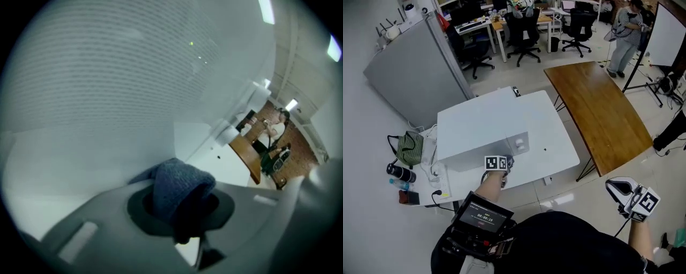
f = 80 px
distance between the surface at (247, 155) and the surface at (240, 136) ... 14 inches
distance camera to the surface at (235, 167) ... 10 inches
the surface at (247, 154) or the surface at (240, 136) farther away ... the surface at (240, 136)
the surface at (228, 177) depth from viewpoint ... 8 inches
depth of the surface at (247, 155) ... 19 inches
